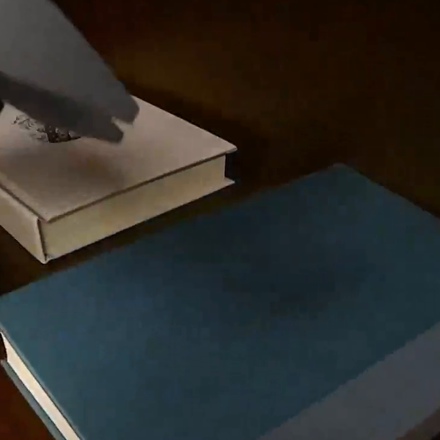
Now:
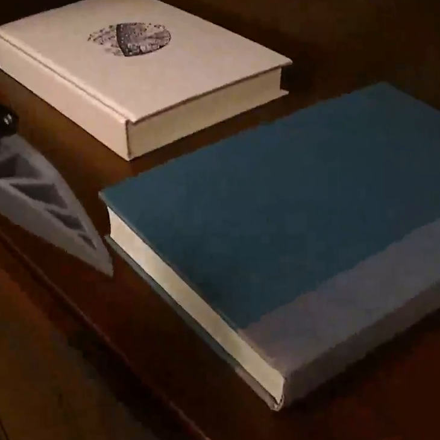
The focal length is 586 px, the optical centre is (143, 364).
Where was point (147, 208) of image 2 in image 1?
[44, 330]
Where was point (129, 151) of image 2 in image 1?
[45, 252]
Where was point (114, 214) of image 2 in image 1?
[5, 335]
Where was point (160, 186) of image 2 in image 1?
[63, 298]
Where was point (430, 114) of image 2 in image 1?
[394, 209]
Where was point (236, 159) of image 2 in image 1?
[160, 268]
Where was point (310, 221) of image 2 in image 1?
[243, 351]
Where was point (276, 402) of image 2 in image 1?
out of view
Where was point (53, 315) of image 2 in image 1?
out of view
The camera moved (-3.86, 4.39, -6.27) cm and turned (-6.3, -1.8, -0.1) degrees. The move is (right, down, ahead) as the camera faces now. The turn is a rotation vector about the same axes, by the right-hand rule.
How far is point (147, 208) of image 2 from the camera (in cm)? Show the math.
In image 1: (44, 330)
Lens distortion: small
Without the rotation = (44, 330) rotated by (6.3, 1.8, 0.1) degrees = (62, 265)
Disparity in x = 62 - 147 = -85 px
Pixels from centre = 62 - 143 = -81 px
Depth = (focal length * move right - pixels from centre * move ahead) / disparity = (586 * (-3.86) - (-81) * (-6.27)) / (-85) = (-2261.96 - 507.87) / (-85) = -2769.83 / (-85) = 32.6 cm
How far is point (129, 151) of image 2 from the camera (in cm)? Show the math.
In image 1: (45, 252)
Lens distortion: small
Without the rotation = (45, 252) rotated by (6.3, 1.8, 0.1) degrees = (62, 184)
Disparity in x = 62 - 129 = -67 px
Pixels from centre = 62 - 143 = -81 px
Depth = (focal length * move right - pixels from centre * move ahead) / disparity = (586 * (-3.86) - (-81) * (-6.27)) / (-67) = (-2261.96 - 507.87) / (-67) = -2769.83 / (-67) = 41.3 cm
